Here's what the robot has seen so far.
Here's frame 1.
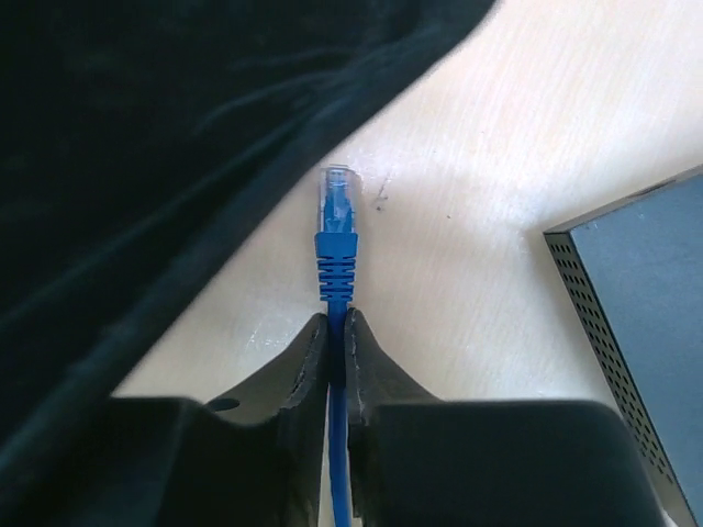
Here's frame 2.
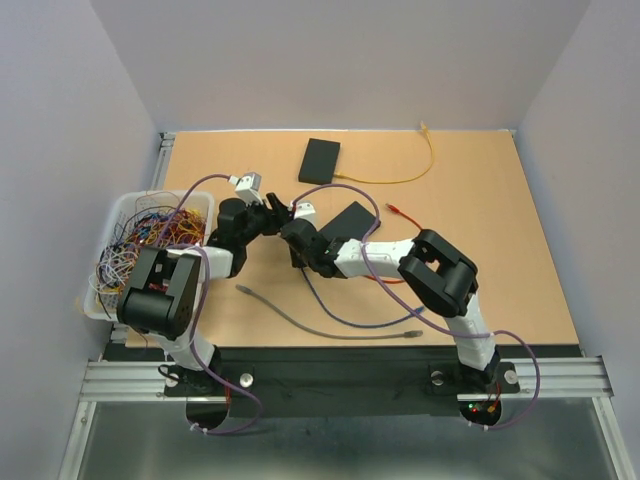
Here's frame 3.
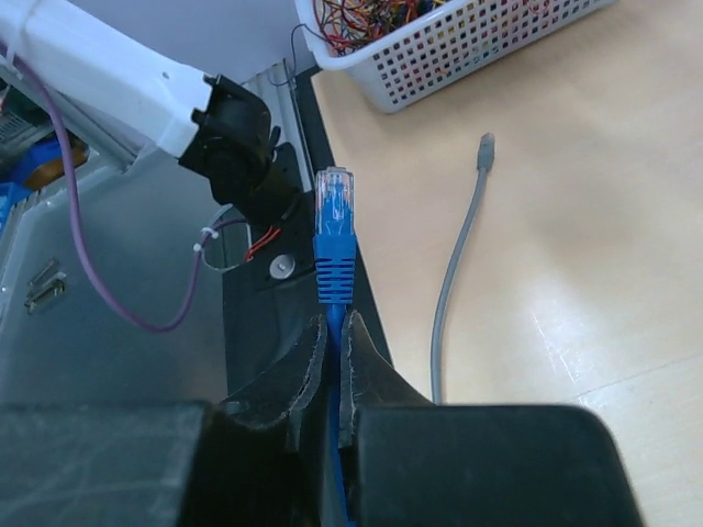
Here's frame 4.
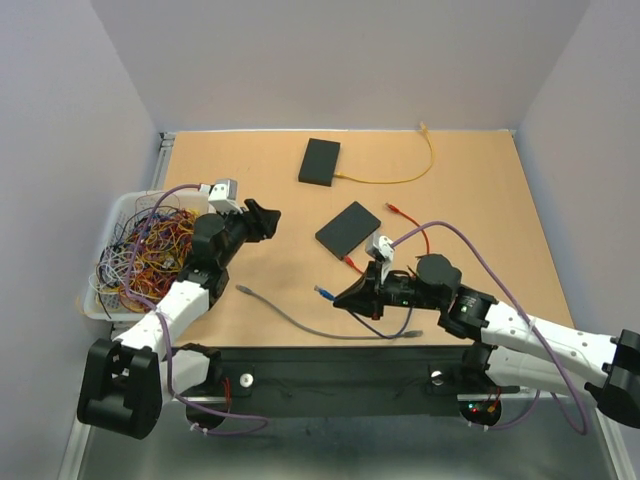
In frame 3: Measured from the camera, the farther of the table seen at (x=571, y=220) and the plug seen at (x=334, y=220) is the table.
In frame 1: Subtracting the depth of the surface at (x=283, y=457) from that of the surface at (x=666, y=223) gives 49 millimetres.
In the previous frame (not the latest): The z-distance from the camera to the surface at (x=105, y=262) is 590 millimetres.
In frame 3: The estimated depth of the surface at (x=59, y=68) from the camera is 312 millimetres.
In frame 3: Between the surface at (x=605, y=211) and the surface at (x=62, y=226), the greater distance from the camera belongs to the surface at (x=62, y=226).
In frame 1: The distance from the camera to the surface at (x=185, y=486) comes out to 36 millimetres.
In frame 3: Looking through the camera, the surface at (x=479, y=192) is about 392 millimetres away.
